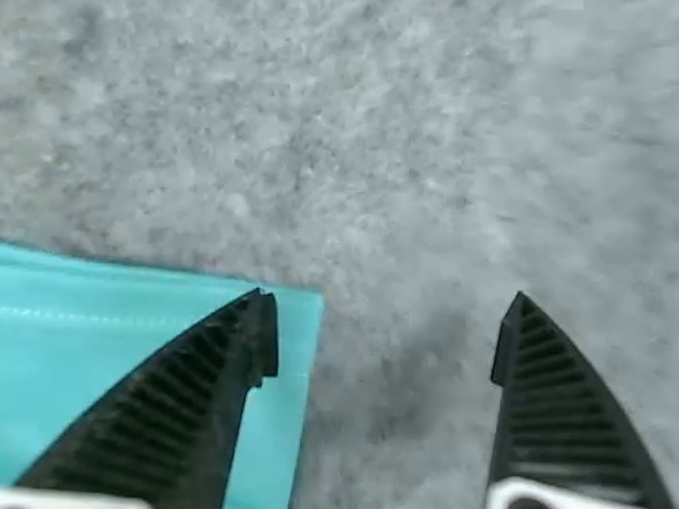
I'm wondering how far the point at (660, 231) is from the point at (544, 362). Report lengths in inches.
Approx. 1.9 inches.
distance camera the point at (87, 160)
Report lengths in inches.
Approx. 4.7 inches.
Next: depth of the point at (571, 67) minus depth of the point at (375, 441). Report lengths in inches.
Approx. -1.6 inches.
